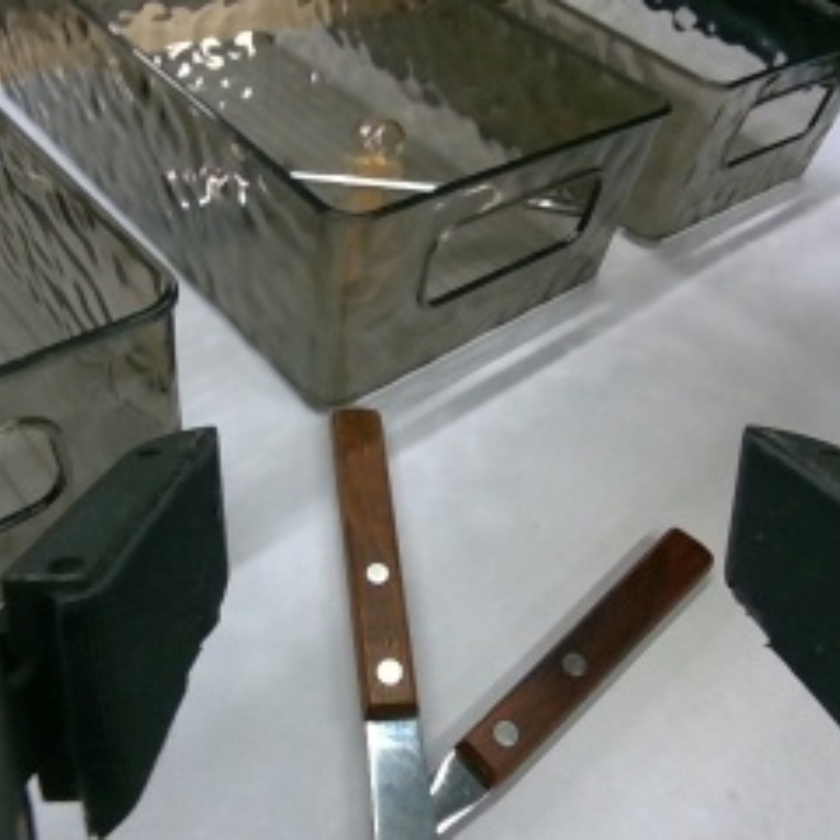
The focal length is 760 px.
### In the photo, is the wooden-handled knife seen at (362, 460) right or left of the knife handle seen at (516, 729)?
Left.

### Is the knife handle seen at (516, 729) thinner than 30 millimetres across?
Yes.

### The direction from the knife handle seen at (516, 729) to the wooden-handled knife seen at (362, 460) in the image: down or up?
Up.

